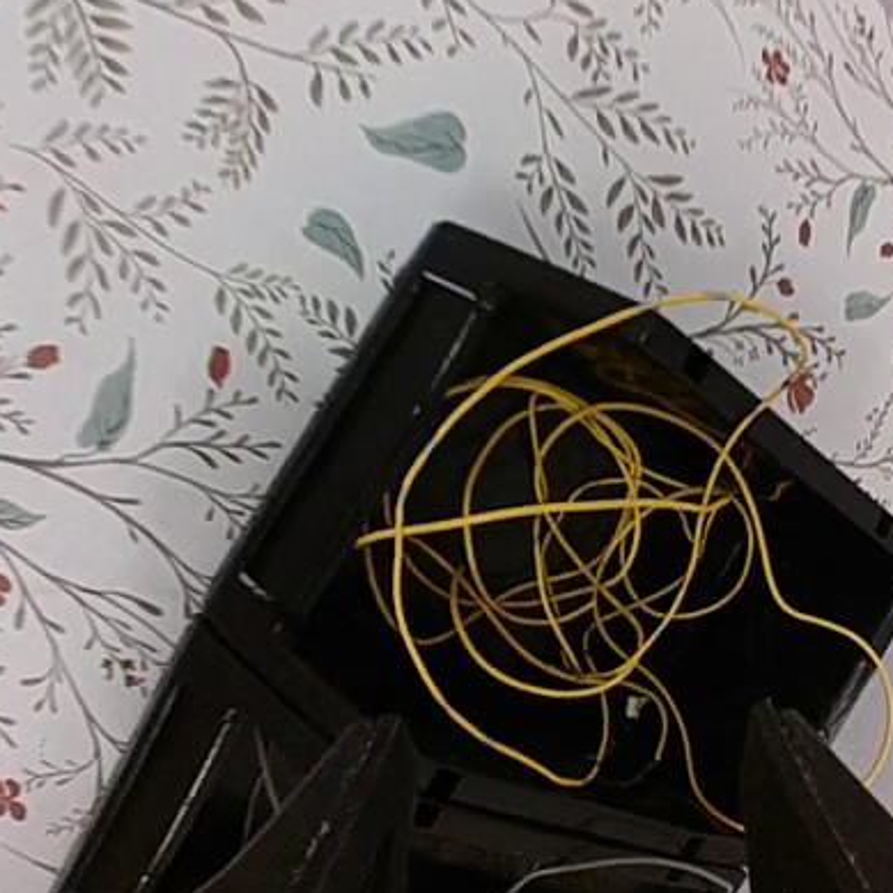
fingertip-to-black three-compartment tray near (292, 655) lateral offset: left 0.064 m
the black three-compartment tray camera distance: 0.166 m
